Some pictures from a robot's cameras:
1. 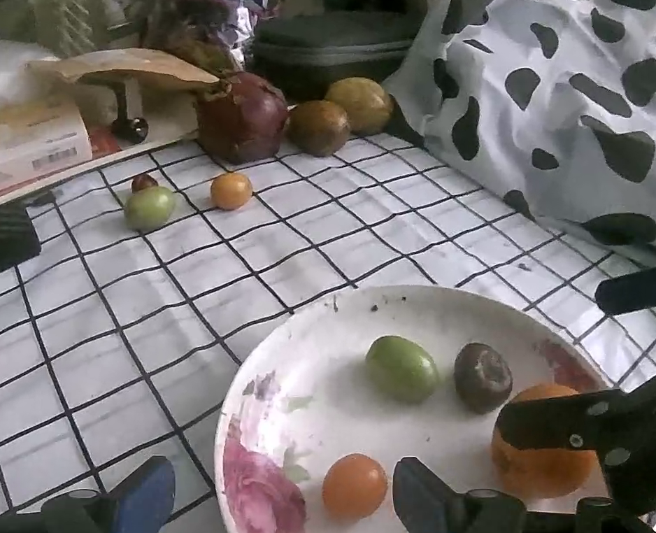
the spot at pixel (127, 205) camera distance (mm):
342
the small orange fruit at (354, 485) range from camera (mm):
195
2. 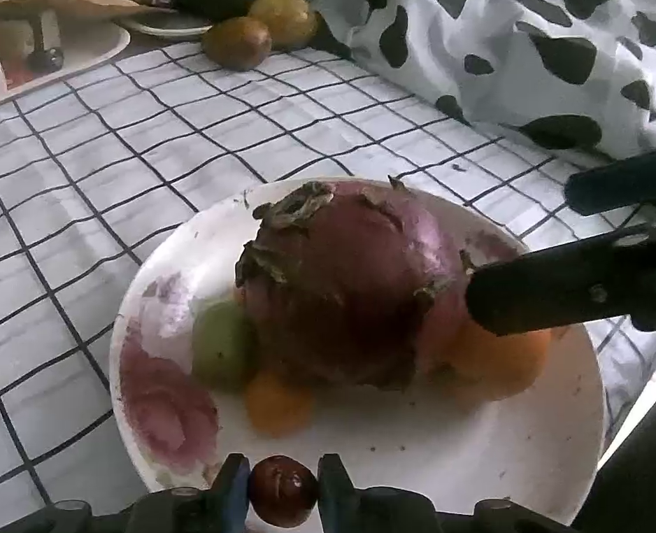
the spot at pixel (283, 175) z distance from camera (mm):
311
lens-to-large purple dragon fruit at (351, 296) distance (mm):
149
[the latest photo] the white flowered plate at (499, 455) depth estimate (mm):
194
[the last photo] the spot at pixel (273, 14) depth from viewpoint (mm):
418
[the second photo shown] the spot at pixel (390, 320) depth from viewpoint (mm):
150
